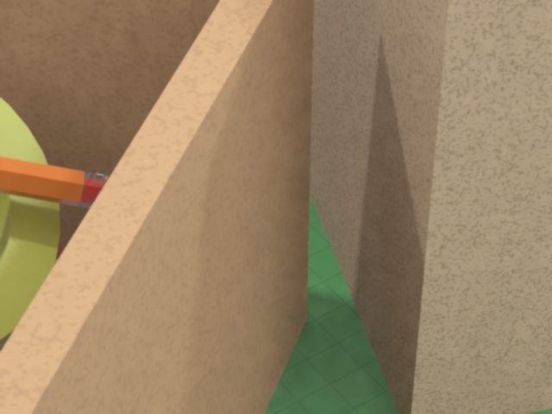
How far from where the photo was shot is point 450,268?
1.660 ft

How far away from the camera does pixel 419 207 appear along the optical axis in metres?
0.496

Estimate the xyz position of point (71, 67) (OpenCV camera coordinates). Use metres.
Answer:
(-0.067, -0.046, 0.536)

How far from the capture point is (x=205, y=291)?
45.8 cm

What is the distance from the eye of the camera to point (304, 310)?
0.592 m

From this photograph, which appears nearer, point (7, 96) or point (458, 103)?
point (458, 103)

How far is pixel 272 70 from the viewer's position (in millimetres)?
473

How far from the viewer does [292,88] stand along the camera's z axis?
19.75 inches

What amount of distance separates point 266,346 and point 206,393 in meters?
0.066

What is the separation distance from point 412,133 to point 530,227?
1.91 inches

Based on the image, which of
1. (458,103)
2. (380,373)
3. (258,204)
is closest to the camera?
(458,103)

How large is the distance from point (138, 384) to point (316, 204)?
0.234 metres

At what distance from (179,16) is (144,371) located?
133mm

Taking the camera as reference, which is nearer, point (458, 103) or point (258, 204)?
point (458, 103)

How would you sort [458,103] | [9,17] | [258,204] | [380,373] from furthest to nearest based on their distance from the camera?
[380,373] > [9,17] > [258,204] > [458,103]

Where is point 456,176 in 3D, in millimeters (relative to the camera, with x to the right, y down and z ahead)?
(53, -9, 479)

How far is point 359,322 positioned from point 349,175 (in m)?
0.058

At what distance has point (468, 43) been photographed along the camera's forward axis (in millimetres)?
446

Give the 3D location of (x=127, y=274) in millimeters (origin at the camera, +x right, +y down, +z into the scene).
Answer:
(-35, 16, 388)

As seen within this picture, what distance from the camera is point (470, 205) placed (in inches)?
19.26

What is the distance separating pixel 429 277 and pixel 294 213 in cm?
5.8

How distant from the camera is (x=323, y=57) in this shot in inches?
23.11

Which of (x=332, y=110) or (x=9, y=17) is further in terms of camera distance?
(x=332, y=110)
